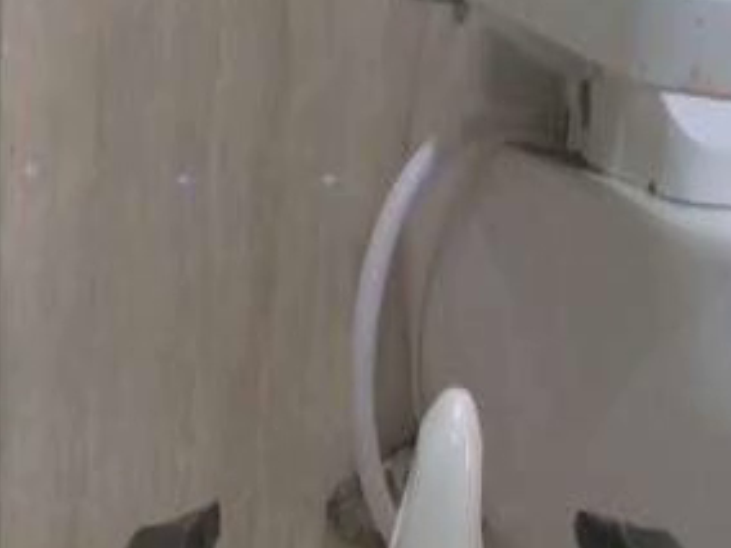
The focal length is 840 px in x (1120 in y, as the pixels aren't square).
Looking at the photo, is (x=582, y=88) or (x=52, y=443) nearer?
(x=582, y=88)

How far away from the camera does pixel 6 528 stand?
2.323ft

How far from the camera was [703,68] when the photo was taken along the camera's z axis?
0.883ft

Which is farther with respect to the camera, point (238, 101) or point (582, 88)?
point (238, 101)

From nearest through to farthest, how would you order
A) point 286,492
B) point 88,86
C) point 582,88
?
point 582,88 → point 88,86 → point 286,492

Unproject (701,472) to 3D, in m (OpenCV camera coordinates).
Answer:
(0.143, 0.064, 0.357)

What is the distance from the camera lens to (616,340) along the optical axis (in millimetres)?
415

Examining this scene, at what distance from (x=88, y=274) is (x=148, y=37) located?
15.6 cm

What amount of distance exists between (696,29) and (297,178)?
495 millimetres

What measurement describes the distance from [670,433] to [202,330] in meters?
0.45

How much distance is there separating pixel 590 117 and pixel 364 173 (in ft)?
0.99

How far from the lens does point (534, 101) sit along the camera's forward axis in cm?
54.9

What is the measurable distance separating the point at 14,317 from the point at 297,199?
247 mm

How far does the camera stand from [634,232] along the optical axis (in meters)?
0.40

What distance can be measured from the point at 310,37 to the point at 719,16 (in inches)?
19.18

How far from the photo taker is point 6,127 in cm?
68.0

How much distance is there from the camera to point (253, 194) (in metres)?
0.72

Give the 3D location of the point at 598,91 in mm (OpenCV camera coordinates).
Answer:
(129, -77, 466)

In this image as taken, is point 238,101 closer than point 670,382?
No

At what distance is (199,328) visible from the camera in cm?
72.2

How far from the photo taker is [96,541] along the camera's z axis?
73.2cm

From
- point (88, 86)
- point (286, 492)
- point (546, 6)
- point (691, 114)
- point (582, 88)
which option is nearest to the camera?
point (546, 6)

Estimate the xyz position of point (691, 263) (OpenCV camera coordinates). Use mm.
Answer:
(143, -3, 367)
